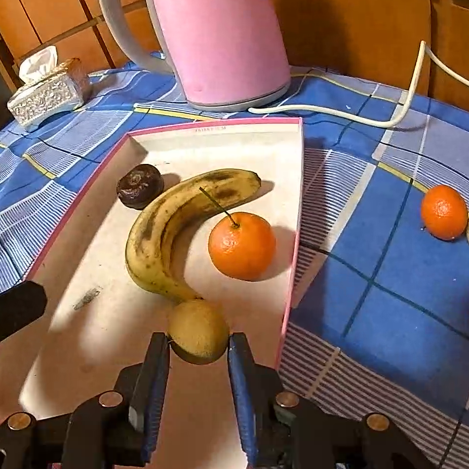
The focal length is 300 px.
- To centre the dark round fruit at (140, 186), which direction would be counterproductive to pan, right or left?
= right
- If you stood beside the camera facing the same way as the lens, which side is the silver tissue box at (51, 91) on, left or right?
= left
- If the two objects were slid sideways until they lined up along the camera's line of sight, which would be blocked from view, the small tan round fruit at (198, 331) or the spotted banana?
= the spotted banana
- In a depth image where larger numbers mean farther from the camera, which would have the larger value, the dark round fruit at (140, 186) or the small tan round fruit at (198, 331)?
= the dark round fruit
